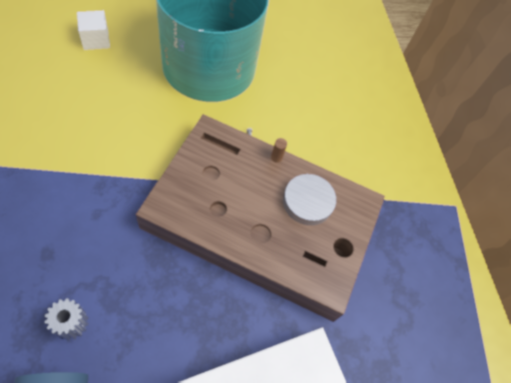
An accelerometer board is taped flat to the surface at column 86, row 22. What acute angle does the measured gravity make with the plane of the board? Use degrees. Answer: 90 degrees.
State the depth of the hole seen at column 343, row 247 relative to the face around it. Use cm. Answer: 2.3 cm.
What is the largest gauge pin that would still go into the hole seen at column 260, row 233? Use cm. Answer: 1.6 cm.
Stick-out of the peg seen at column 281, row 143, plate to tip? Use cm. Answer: 2.2 cm.
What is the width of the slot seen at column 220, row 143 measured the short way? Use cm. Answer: 0.7 cm.
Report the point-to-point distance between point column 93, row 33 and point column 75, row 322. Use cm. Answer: 27.3 cm.
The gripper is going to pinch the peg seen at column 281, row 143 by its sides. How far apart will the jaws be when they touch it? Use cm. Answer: 1.0 cm.
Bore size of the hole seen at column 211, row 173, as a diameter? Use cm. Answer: 1.4 cm.
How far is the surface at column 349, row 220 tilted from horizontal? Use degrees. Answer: 0 degrees.
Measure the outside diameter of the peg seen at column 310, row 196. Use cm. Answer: 4.1 cm.
